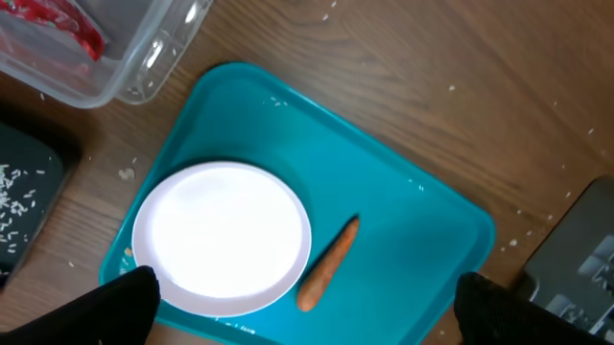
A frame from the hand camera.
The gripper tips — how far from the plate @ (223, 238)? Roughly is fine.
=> approx. 11 inches
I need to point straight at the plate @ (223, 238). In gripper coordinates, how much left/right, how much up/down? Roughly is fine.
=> left by 4 inches, then down by 6 inches
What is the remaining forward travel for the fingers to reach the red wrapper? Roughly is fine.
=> approx. 8 inches
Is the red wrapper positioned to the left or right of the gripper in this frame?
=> left
